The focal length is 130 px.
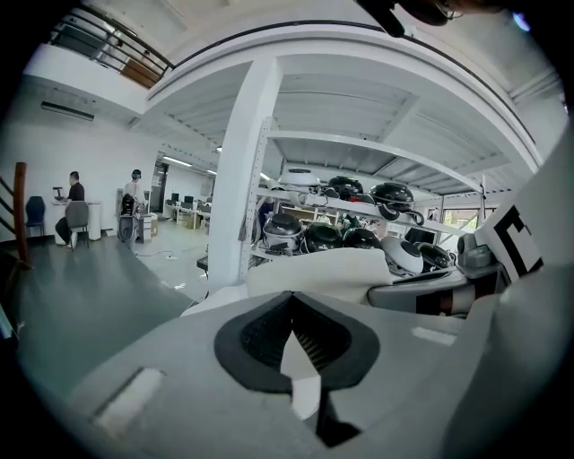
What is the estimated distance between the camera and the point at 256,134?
2.665 feet

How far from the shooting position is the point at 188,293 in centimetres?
150.9

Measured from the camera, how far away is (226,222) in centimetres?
84.2

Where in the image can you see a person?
(77, 191)

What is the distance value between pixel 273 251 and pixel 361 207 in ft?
2.005

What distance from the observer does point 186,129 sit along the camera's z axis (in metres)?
2.219

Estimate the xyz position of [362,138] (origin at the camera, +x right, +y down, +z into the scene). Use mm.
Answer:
(1320, -1605, 1988)

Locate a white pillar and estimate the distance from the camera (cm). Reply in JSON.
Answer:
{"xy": [238, 198], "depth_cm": 81.8}

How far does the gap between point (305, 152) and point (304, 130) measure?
1.614 meters

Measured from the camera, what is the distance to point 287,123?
203.1cm

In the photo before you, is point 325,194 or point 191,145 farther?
point 191,145

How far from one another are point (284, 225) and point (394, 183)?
85.7 cm

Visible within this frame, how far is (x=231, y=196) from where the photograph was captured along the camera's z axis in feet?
2.685

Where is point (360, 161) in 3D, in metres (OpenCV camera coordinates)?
(0.608, -0.560, 0.999)

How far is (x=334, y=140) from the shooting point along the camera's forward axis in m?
0.739

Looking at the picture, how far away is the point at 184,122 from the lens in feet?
6.434

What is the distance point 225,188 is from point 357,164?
111.0 cm

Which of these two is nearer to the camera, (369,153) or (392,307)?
(392,307)

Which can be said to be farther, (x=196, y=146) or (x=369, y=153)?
(x=196, y=146)
